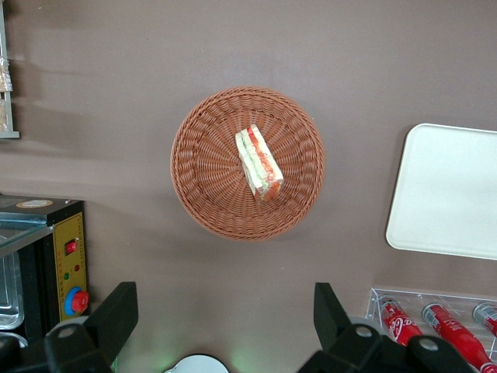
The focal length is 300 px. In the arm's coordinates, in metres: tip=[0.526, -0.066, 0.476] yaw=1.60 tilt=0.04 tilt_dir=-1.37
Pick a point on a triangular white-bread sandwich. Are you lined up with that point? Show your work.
Triangular white-bread sandwich: at (259, 163)
Where the gripper would land: (251, 184)
Gap right in the picture ≈ 0.015 m
Gap up in the picture ≈ 0.036 m
Picture right, in the arm's axes = (cos(yaw), sin(yaw)) = (cos(1.60), sin(1.60)) = (-0.029, 1.000)
Picture up, in the arm's axes = (-sin(yaw), cos(yaw)) = (-1.000, -0.029)
Move = gap right × picture right + gap up × picture up = 0.015 × (-0.029, 1.000) + 0.036 × (-1.000, -0.029) = (-0.036, 0.014) m
Target = tip + move = (0.526, -0.066) + (-0.036, 0.014) = (0.490, -0.052) m
Distance to move = √((-0.036)² + 0.014²) = 0.039 m
Lined up (within 0.02 m)? 0.039 ≥ 0.02, so no
